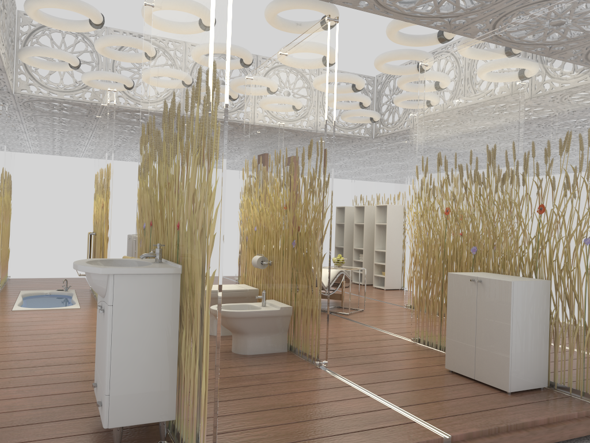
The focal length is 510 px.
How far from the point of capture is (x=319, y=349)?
3.76 m

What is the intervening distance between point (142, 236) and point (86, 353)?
1.23 metres

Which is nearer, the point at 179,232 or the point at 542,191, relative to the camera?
the point at 179,232

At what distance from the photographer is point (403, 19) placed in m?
4.27

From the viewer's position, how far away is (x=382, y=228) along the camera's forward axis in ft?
30.1

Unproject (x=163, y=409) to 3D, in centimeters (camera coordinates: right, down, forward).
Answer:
(-60, 85, 232)

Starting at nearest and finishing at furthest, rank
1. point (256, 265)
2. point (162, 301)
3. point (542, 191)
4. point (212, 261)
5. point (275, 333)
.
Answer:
point (212, 261)
point (162, 301)
point (542, 191)
point (275, 333)
point (256, 265)

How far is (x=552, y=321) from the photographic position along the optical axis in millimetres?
3411

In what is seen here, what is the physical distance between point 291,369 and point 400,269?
18.2 ft

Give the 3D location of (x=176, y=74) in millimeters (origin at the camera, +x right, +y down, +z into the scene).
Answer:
(-605, -748, 2597)

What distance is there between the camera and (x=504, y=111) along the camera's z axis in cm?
384

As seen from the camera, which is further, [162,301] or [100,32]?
[100,32]

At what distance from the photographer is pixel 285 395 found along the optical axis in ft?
10.2

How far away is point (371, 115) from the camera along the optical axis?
889cm

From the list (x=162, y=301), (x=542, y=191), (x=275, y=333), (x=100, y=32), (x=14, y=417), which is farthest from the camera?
(x=100, y=32)

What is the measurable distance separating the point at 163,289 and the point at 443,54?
11.1 ft

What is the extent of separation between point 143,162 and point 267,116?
1.67 m

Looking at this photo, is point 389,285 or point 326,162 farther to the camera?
point 389,285

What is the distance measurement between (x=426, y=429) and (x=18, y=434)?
201 centimetres

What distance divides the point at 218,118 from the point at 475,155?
2.64 meters

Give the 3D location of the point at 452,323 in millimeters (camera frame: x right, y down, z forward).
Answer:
(1156, 746, 3748)

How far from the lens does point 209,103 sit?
2.03 metres

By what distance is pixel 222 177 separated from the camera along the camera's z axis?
81.0 inches
